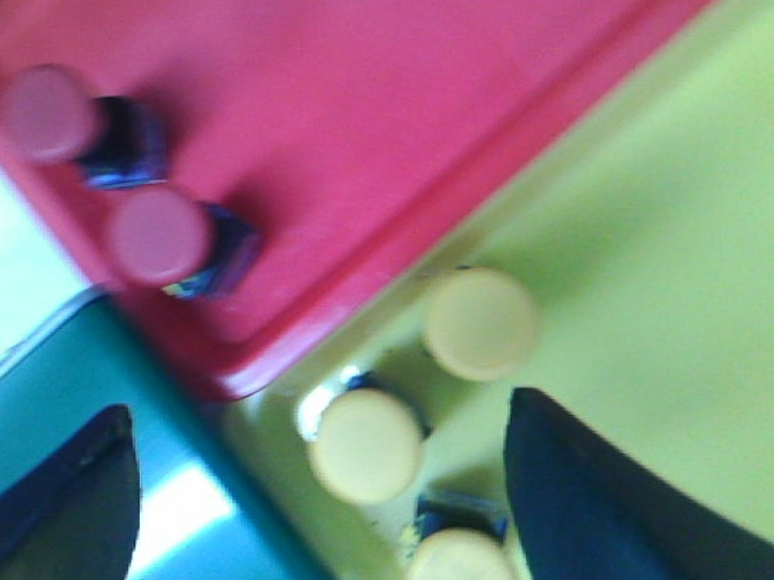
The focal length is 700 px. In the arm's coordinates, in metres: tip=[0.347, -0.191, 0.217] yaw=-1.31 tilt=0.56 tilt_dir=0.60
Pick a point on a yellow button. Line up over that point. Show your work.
Yellow button: pixel (481, 314)
Where the gripper would land: (399, 413)
Error right in the picture: about 0.029 m
Error up in the picture: about 0.033 m
Picture right, in the arm's axes = (cos(yaw), sin(yaw)) = (cos(-1.31), sin(-1.31)) = (0.258, -0.966)
Picture up, in the arm's axes = (-sin(yaw), cos(yaw)) = (0.966, 0.258)
Move = error right * picture right + error up * picture up = 0.029 * (0.258, -0.966) + 0.033 * (0.966, 0.258) = (0.039, -0.019) m
New position = tip + move = (0.347, -0.191) + (0.039, -0.019) = (0.386, -0.210) m
Length of the move = sqrt(0.039^2 + (-0.019)^2) = 0.043 m
Already lined up (within 0.02 m)? 0.043 >= 0.02, so no
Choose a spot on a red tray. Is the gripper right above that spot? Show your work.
Red tray: pixel (351, 89)
Where the gripper would land: (399, 413)
Error right in the picture: about -0.022 m
Error up in the picture: about 0.143 m
Picture right, in the arm's axes = (cos(yaw), sin(yaw)) = (cos(-1.31), sin(-1.31)) = (0.258, -0.966)
Picture up, in the arm's axes = (-sin(yaw), cos(yaw)) = (0.966, 0.258)
Move = error right * picture right + error up * picture up = -0.022 * (0.258, -0.966) + 0.143 * (0.966, 0.258) = (0.132, 0.058) m
New position = tip + move = (0.347, -0.191) + (0.132, 0.058) = (0.479, -0.133) m
Length of the move = sqrt(0.132^2 + 0.058^2) = 0.144 m
Lined up (within 0.02 m)? 0.144 >= 0.02, so no
